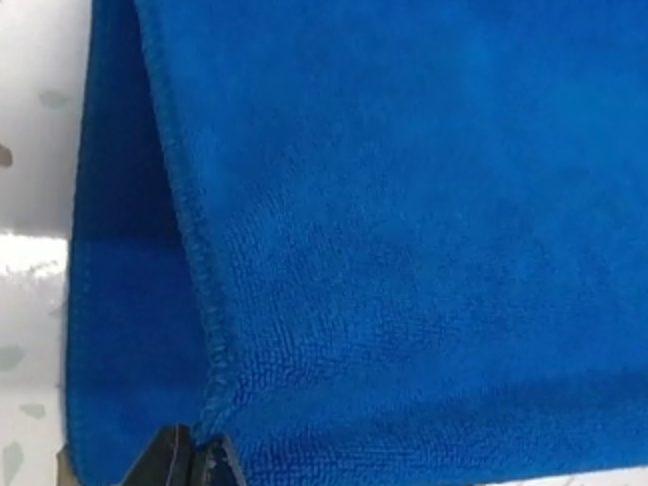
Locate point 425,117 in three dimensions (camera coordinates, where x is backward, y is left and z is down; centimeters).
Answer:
(-24.0, -2.9, -3.7)

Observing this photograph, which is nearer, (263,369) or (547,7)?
(263,369)

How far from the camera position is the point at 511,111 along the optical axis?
26.4cm

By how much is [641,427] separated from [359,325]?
95mm

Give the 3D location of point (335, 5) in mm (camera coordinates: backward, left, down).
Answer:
(-240, -3, -70)

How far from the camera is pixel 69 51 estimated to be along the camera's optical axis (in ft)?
0.691

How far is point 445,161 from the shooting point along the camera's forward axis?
9.26 inches

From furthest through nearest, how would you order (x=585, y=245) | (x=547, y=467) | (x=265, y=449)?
(x=585, y=245)
(x=547, y=467)
(x=265, y=449)

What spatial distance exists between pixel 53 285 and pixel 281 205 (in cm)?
8.1

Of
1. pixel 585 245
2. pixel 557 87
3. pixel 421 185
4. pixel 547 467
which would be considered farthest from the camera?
pixel 557 87

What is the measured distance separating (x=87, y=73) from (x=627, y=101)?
0.641 ft

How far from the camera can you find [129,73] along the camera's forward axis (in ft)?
0.720

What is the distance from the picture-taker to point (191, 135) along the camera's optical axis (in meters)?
0.187

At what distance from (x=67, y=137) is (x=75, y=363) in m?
0.069

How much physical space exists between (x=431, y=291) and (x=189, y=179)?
68 mm

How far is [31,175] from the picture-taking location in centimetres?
21.3

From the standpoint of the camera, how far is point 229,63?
0.691ft

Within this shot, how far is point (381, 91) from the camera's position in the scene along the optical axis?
0.235 m

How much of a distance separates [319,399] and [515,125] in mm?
134

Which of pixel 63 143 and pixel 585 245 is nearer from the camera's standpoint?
pixel 63 143

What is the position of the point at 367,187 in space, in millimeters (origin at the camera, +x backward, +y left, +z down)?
(-211, -11, -14)

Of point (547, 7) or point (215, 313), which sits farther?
point (547, 7)

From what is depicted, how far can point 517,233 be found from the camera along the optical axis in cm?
23.4
